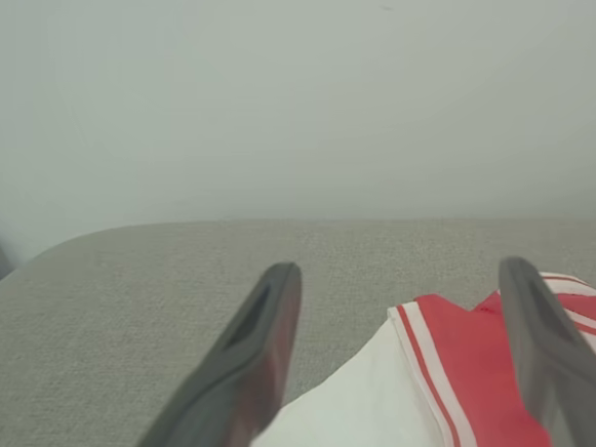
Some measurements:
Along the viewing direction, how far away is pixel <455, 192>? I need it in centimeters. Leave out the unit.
59.3
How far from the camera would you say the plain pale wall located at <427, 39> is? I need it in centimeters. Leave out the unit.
52.0
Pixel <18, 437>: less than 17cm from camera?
No.
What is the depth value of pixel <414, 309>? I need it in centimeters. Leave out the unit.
26.3
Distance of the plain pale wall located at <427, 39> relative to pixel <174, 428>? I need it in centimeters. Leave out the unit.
52.1
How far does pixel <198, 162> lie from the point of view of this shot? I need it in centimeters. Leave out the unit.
65.3
